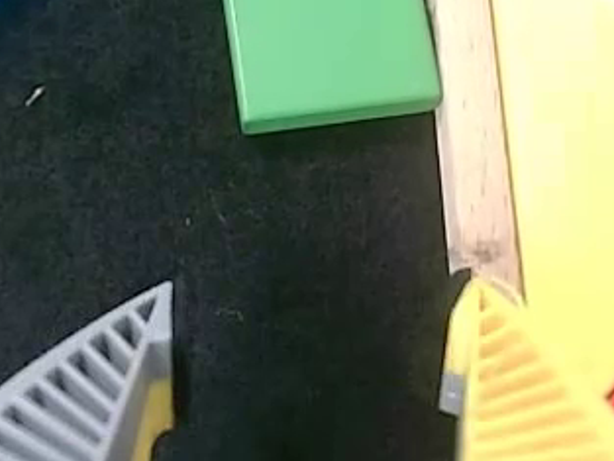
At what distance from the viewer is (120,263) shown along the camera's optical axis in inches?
6.00

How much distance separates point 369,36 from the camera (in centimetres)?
15.4

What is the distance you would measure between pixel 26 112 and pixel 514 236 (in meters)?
0.088

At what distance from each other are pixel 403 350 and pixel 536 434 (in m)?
0.056

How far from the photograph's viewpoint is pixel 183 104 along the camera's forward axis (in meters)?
0.158

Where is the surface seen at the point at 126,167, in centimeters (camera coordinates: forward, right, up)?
(15.5, -3.2, 1.1)

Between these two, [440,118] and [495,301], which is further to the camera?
[440,118]

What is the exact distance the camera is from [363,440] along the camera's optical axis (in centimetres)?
15.1

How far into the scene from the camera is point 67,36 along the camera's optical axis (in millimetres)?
159

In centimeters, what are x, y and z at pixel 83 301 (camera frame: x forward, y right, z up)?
(15.1, -3.8, -1.2)

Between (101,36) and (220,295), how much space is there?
52mm

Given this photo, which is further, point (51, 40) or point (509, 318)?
point (51, 40)

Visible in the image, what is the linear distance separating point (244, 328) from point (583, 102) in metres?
0.071

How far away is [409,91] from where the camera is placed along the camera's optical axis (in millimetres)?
154

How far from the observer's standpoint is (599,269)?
0.155m

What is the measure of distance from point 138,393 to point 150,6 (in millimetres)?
82

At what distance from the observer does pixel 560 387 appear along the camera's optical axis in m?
0.106

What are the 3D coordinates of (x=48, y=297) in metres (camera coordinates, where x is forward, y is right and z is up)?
(0.150, -0.044, -0.011)

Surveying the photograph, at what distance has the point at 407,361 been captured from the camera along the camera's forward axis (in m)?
0.154

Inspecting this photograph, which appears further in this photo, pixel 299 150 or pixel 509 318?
pixel 299 150
